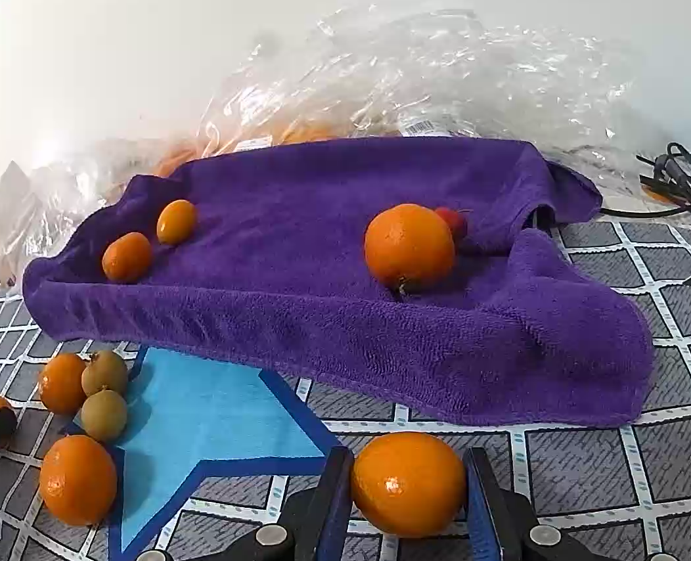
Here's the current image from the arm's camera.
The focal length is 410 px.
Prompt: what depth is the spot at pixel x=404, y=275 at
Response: 17.9 centimetres

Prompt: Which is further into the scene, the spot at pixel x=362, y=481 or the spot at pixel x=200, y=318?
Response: The spot at pixel x=200, y=318

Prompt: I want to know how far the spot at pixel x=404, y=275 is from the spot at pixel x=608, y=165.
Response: 24.7 centimetres

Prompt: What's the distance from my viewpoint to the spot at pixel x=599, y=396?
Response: 11.8 centimetres

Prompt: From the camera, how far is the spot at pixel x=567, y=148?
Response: 31.4 centimetres

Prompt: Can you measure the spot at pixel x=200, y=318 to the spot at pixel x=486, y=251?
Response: 14.2 centimetres

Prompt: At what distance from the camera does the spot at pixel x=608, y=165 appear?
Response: 28.8 centimetres

